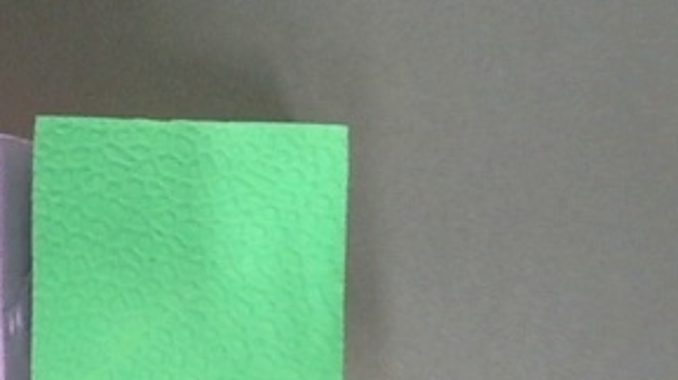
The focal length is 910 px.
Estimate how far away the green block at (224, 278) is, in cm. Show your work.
Actual size ≈ 6.0 cm
Edge pixels: (33, 274), (343, 281)
Apparent size = sqrt((343 - 33)^2 + (281 - 274)^2) = 310 px
Distance = focal length * actual size / apparent size = 910 * 6.0 / 310 = 17.6 cm
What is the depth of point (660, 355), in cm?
23.9
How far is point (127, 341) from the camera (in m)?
0.177
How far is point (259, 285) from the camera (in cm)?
17.8
